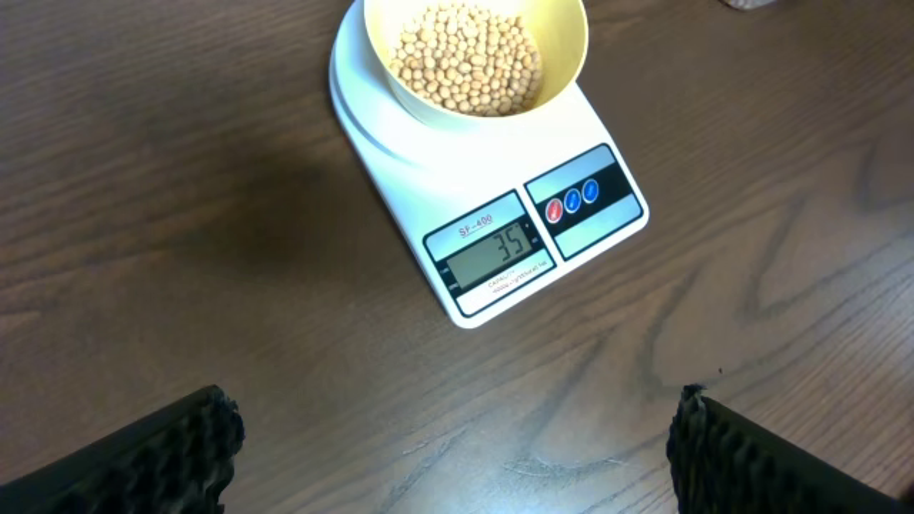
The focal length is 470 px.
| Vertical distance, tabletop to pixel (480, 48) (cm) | 4.9 |
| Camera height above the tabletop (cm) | 28.6 |
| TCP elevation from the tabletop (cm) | 18.7 |
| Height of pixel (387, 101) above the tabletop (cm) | 4.1 |
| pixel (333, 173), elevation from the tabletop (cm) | 0.0 |
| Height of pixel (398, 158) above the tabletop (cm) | 2.6 |
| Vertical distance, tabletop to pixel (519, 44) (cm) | 4.5 |
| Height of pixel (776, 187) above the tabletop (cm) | 0.0 |
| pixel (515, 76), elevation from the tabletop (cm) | 4.7 |
